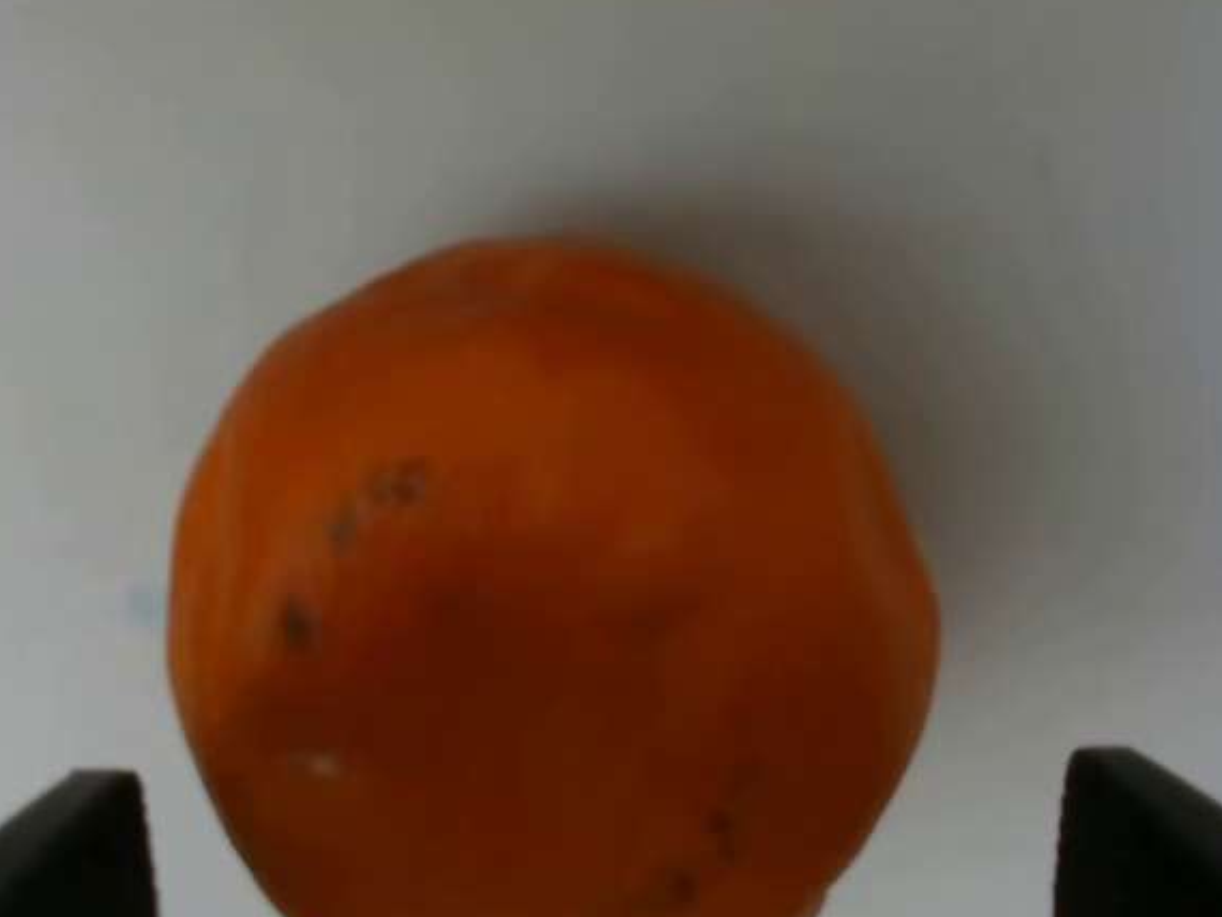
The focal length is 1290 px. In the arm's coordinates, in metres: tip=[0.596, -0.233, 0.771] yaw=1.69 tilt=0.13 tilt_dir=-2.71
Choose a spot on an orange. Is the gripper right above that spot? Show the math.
Orange: pixel (555, 621)
Going straight down, the gripper lands at: (609, 830)
Offset right in the image ≈ -0.004 m
Offset up in the image ≈ 0.024 m
Image right, in the arm's axes = (cos(yaw), sin(yaw)) = (cos(1.69), sin(1.69)) = (-0.119, 0.993)
Image up, in the arm's axes = (-sin(yaw), cos(yaw)) = (-0.993, -0.119)
Move = offset right * image right + offset up * image up = -0.004 * (-0.119, 0.993) + 0.024 * (-0.993, -0.119) = (-0.023, -0.007) m
Target = tip + move = (0.596, -0.233) + (-0.023, -0.007) = (0.573, -0.240) m
Distance to move = sqrt((-0.023)^2 + (-0.007)^2) = 0.024 m
Lined up (within 0.02 m)? 0.024 >= 0.02, so no
